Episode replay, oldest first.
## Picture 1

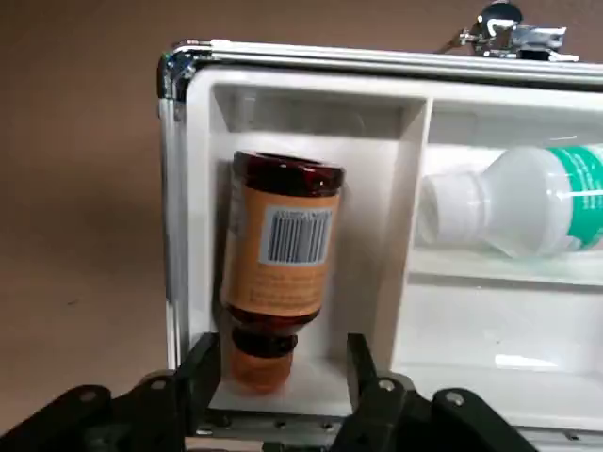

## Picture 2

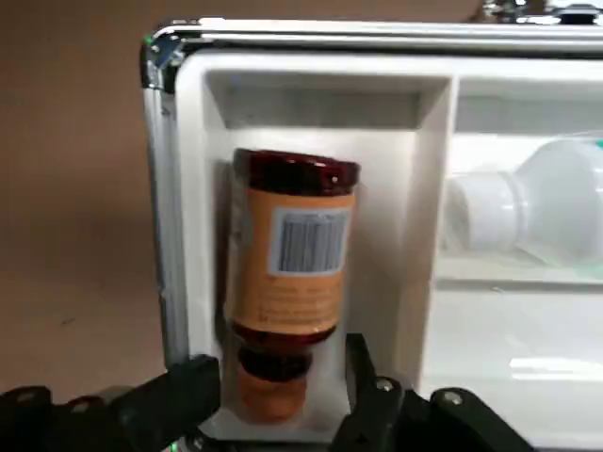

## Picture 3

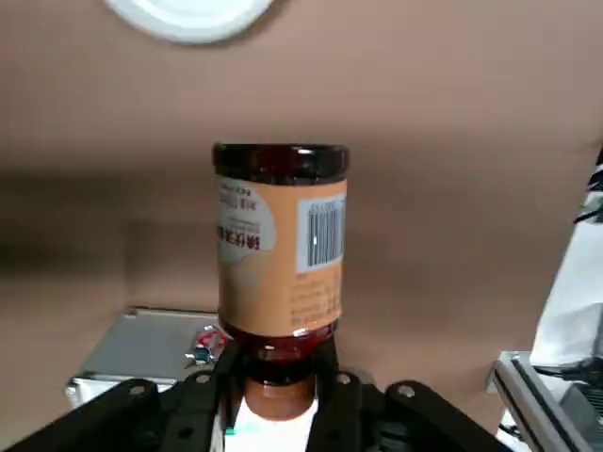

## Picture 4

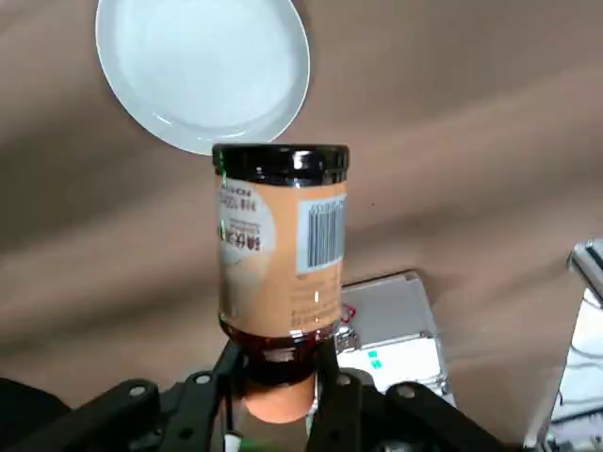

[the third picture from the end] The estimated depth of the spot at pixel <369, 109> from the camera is 15cm.
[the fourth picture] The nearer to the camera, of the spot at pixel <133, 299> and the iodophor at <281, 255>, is the iodophor at <281, 255>.
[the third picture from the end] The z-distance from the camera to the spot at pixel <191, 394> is 11cm.
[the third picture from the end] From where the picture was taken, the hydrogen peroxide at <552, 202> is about 12cm away.
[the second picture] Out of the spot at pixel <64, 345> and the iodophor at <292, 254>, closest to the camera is the iodophor at <292, 254>.
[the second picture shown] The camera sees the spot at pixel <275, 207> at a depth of 11cm.
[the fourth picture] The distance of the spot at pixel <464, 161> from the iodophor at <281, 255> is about 39cm.
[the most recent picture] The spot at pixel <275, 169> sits 10cm from the camera.
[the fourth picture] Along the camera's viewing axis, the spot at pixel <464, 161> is 43cm out.
